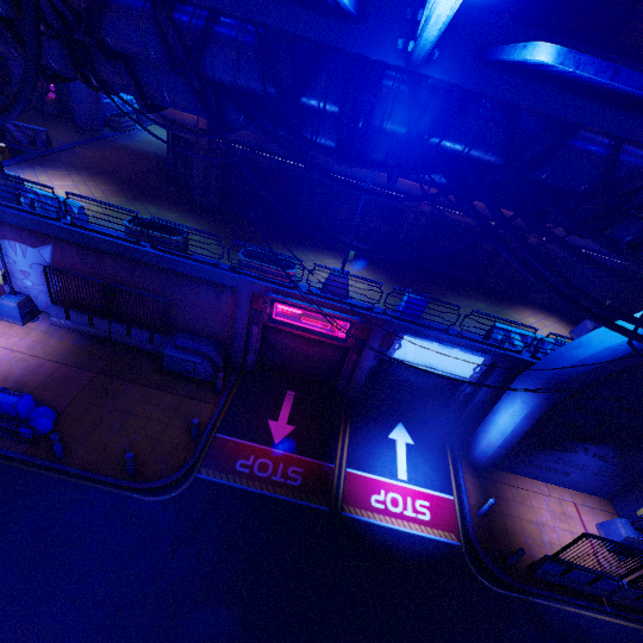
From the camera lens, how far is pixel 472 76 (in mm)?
4587

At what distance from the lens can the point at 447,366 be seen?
15008 millimetres

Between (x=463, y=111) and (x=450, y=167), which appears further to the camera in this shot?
(x=450, y=167)

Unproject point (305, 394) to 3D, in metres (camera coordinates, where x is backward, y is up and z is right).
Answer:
(-16.92, -3.34, -0.71)

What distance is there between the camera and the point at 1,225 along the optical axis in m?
14.9

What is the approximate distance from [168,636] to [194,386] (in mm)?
8386

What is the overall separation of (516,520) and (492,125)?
1414 centimetres

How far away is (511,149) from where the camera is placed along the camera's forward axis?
546cm

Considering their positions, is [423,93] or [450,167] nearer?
[423,93]

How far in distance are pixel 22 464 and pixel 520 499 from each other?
17782 millimetres

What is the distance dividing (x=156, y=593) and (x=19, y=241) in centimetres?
1377

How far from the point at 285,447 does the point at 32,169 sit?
17.1 m

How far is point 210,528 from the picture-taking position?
1146cm

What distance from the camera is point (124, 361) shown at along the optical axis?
15.8 meters

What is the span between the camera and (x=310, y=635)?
982cm

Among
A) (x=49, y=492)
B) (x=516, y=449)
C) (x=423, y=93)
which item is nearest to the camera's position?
(x=423, y=93)

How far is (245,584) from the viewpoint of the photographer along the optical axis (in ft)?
34.3

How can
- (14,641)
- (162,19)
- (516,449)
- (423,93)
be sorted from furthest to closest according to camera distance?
(516,449) > (14,641) > (423,93) > (162,19)

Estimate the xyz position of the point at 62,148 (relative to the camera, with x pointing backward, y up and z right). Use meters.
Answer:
(-20.98, 9.10, -13.72)

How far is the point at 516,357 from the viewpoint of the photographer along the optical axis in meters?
14.4

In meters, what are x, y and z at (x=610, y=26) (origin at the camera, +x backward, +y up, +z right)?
(-14.04, 10.40, 10.27)

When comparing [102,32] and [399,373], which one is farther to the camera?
[399,373]

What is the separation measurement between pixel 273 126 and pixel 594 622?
17.0 metres
